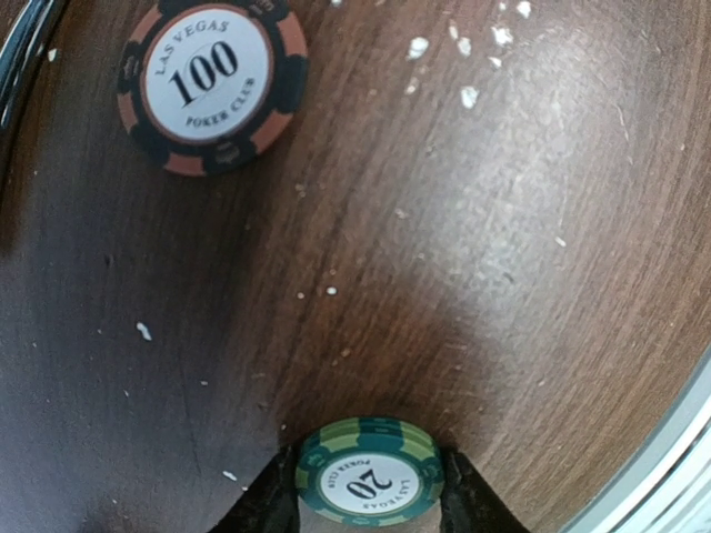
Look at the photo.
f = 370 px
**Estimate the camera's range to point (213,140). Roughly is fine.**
Around 6 centimetres.

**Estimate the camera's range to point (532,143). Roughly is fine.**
Around 7 centimetres.

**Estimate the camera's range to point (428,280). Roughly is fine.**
Around 8 centimetres.

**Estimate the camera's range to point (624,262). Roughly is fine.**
Around 7 centimetres.

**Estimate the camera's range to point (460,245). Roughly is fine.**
Around 7 centimetres.

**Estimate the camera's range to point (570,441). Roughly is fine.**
Around 9 centimetres.

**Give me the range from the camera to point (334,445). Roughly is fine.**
Around 8 centimetres.

